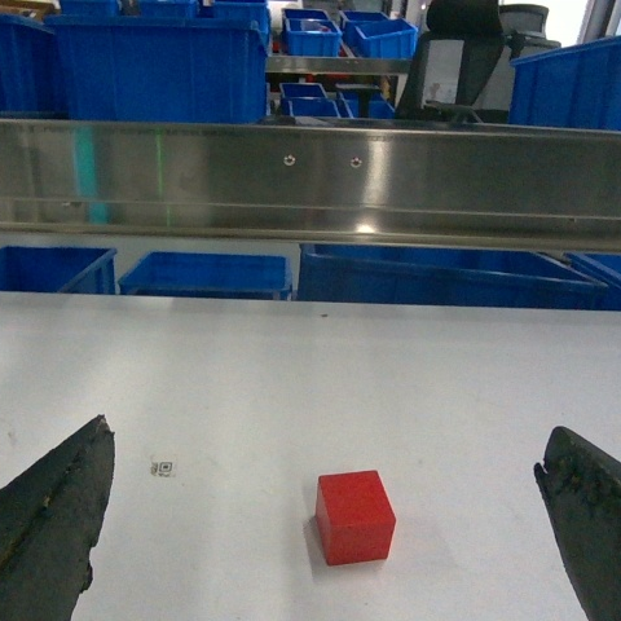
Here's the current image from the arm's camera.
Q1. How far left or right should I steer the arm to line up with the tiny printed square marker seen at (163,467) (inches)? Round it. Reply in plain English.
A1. The left-right offset of the tiny printed square marker seen at (163,467) with respect to the end effector is 4in to the left.

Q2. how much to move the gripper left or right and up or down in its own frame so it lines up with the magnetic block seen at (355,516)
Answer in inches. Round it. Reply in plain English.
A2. The alignment correction needed for the magnetic block seen at (355,516) in the gripper's own frame is 1in to the right and 6in down.

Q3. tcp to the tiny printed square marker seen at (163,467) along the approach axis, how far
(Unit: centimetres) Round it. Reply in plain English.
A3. The forward distance from the fingertips along the gripper's axis to the tiny printed square marker seen at (163,467) is 17cm.

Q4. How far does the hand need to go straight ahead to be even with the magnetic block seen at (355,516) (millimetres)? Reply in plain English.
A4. Moving straight along its axis, the tool tip reaches the level of the magnetic block seen at (355,516) after 111mm.

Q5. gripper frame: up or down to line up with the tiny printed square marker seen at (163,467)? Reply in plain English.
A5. To aim directly at the tiny printed square marker seen at (163,467), the end effector must shift, in its own frame, down.

